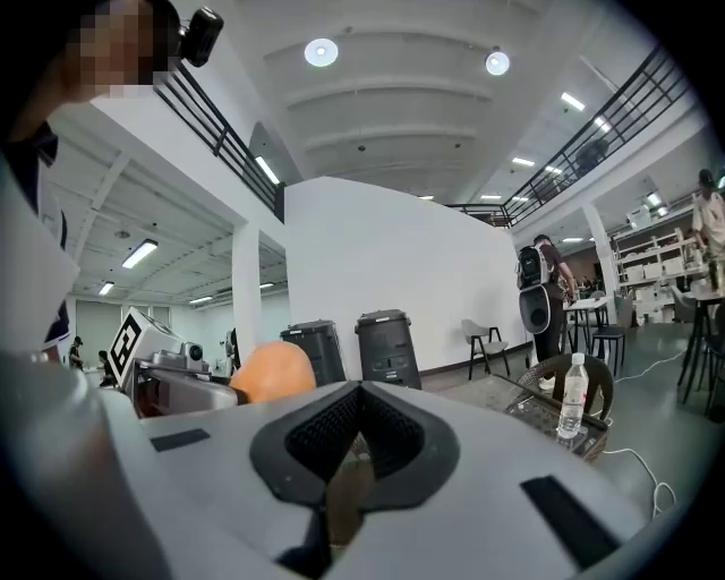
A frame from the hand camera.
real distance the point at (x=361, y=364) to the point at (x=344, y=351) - 0.7 m
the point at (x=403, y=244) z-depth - 2.5 m
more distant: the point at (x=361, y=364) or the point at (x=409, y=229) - The point at (x=409, y=229)
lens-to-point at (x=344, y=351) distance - 2.4 m
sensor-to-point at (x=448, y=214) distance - 2.5 m
